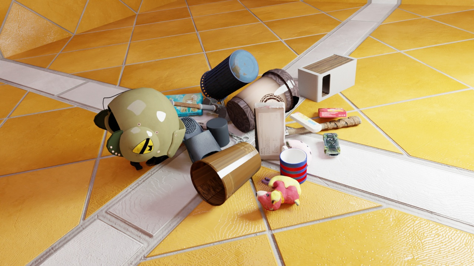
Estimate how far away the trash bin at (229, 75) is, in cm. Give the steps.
Edges: (202, 92), (255, 58)
Actual size ≈ 24.7 cm
Size in the image = sqrt((255 - 202)^2 + (92 - 58)^2) = 63 px
Focal length ≈ 340 px
Depth = focal length * actual size / size in the image = 340 * 24.7 / 63 = 133.3 cm
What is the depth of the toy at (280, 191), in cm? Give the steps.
Edges: (256, 193), (301, 193)
Actual size ≈ 11.6 cm
Size in the image = 301 - 256 = 45 px
Depth = focal length * actual size / size in the image = 340 * 11.6 / 45 = 87.6 cm
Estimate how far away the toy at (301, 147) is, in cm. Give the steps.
Edges: (287, 139), (311, 160)
Actual size ≈ 9.5 cm
Size in the image = sqrt((311 - 287)^2 + (160 - 139)^2) = 32 px
Depth = focal length * actual size / size in the image = 340 * 9.5 / 32 = 100.9 cm
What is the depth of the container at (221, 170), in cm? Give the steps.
Edges: (195, 189), (260, 156)
Actual size ≈ 20.2 cm
Size in the image = sqrt((260 - 195)^2 + (189 - 156)^2) = 73 px
Depth = focal length * actual size / size in the image = 340 * 20.2 / 73 = 94.1 cm
